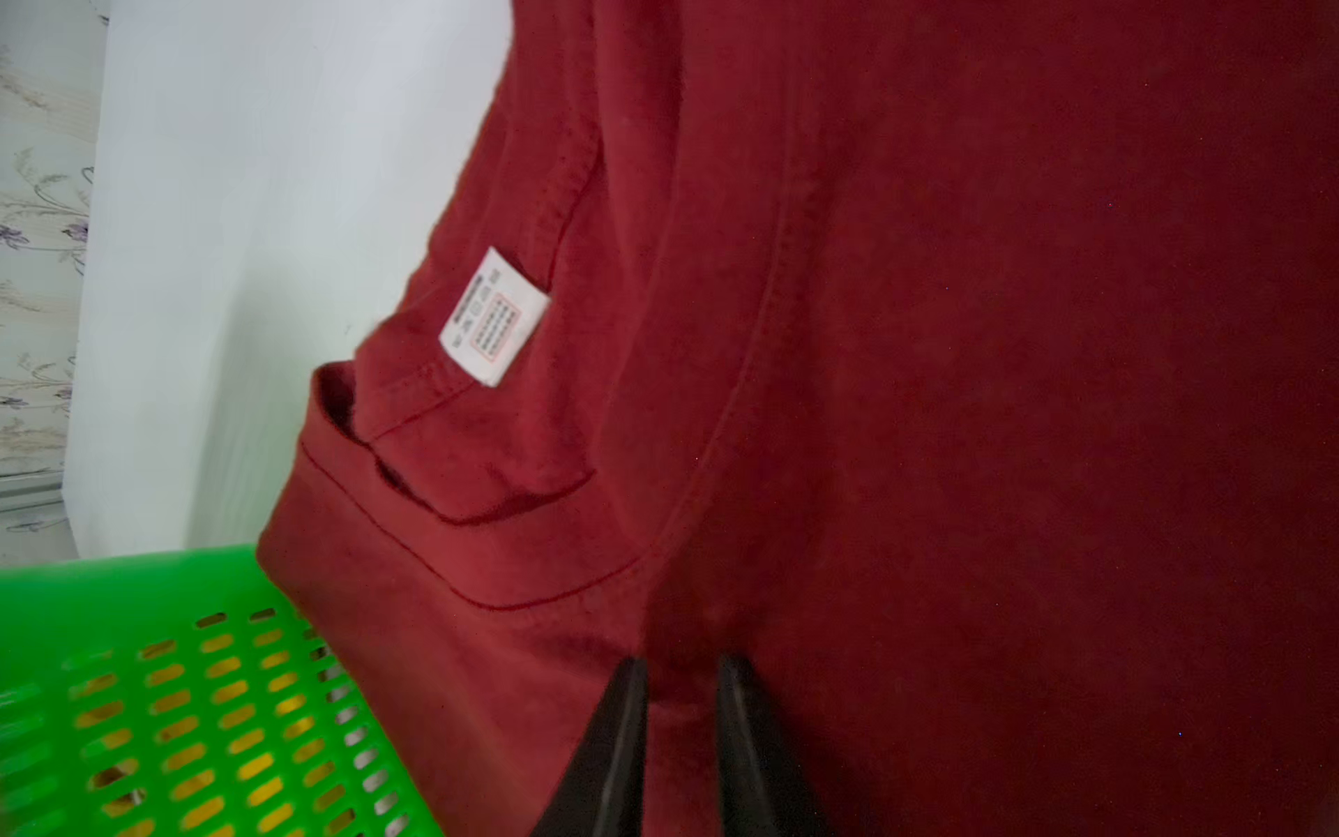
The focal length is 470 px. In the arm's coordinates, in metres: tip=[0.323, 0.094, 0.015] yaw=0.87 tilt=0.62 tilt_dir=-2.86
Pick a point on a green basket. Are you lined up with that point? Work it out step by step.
Green basket: pixel (188, 716)
Where the gripper would land, going straight down: (675, 683)
Error right in the picture: about -0.117 m
Error up in the picture: about -0.024 m
Picture right, in the arm's axes = (cos(yaw), sin(yaw)) = (cos(0.87), sin(0.87)) = (0.645, 0.764)
Picture up, in the arm's axes = (-sin(yaw), cos(yaw)) = (-0.764, 0.645)
Move = error right * picture right + error up * picture up = -0.117 * (0.645, 0.764) + (-0.024) * (-0.764, 0.645) = (-0.057, -0.105) m
Target = tip + move = (0.323, 0.094) + (-0.057, -0.105) = (0.266, -0.011) m
Length of the move = sqrt((-0.057)^2 + (-0.105)^2) = 0.119 m
Lined up (within 0.02 m)? 0.119 >= 0.02, so no
